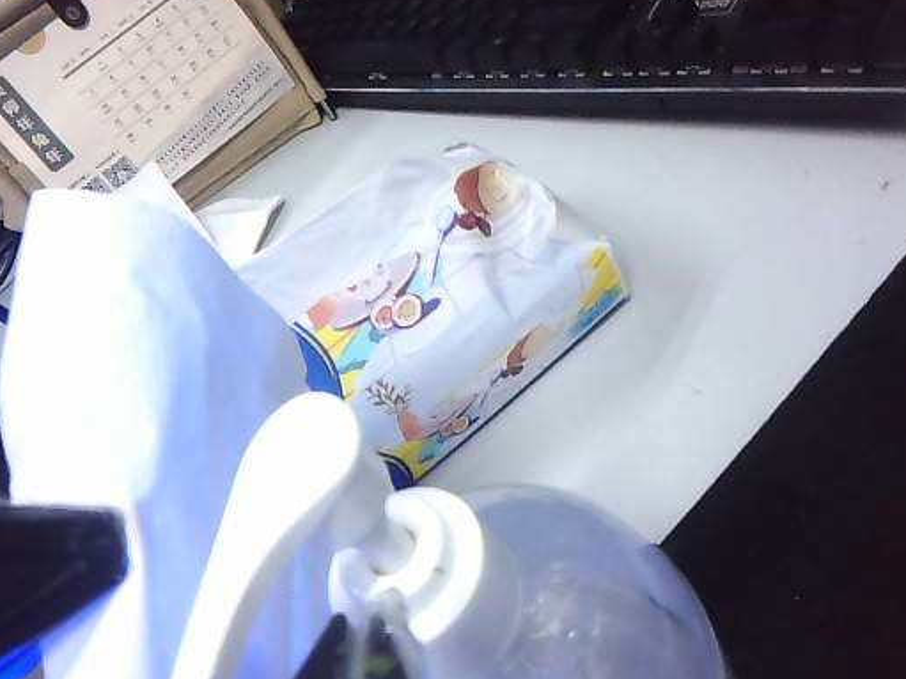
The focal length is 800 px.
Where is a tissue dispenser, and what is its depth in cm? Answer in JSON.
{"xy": [440, 307], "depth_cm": 28.2}
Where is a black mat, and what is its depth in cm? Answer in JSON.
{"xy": [866, 511], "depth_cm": 23.3}
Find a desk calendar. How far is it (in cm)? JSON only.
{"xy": [123, 68], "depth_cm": 48.7}
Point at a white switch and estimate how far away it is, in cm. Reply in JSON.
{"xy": [282, 548], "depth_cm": 10.3}
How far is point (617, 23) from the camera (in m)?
0.395
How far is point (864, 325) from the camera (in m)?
0.273
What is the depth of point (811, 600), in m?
0.225
